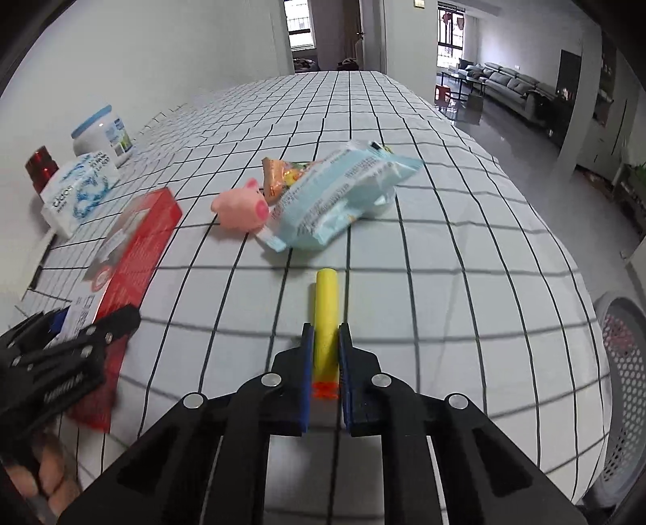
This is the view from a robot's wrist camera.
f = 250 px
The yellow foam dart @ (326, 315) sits 0.127m from the camera.
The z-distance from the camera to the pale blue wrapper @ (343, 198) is 0.148m.
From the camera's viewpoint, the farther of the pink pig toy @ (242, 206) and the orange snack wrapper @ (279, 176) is the orange snack wrapper.
